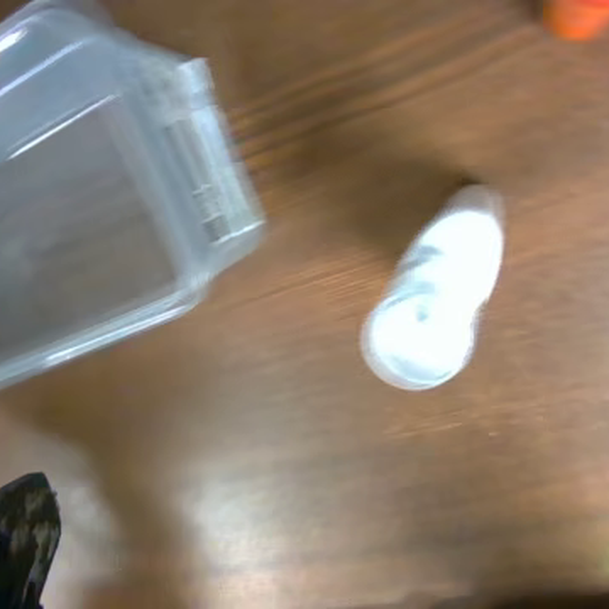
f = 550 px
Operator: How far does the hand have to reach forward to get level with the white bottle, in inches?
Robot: Roughly 2.7 inches ahead of the tips.
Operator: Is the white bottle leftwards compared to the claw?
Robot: No.
